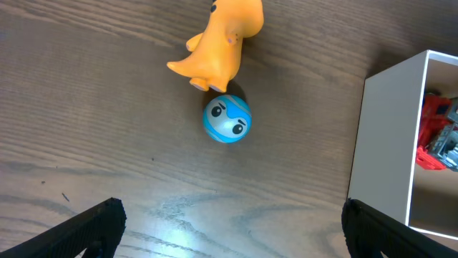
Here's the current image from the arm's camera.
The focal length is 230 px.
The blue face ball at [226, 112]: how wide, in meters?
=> 0.05 m.
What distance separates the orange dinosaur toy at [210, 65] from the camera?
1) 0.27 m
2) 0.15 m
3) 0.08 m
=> 1)
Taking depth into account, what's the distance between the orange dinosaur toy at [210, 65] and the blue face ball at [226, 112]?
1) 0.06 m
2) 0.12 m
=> 1)
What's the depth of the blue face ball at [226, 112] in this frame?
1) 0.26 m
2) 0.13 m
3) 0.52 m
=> 1)
